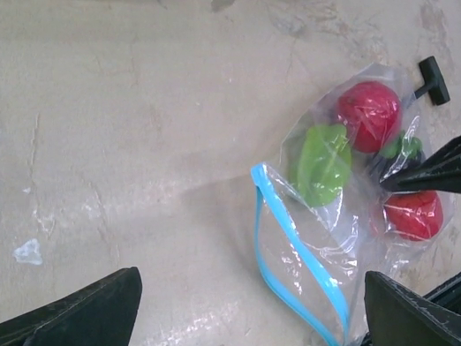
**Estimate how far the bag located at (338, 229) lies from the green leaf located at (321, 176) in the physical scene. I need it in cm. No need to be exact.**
Approximately 9 cm.

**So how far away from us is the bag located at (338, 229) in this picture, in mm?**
The depth is 430 mm.

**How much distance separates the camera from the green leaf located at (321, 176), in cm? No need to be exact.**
36 cm.

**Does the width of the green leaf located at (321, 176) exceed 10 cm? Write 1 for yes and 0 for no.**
0

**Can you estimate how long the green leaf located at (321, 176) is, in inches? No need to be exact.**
About 3 in, I think.

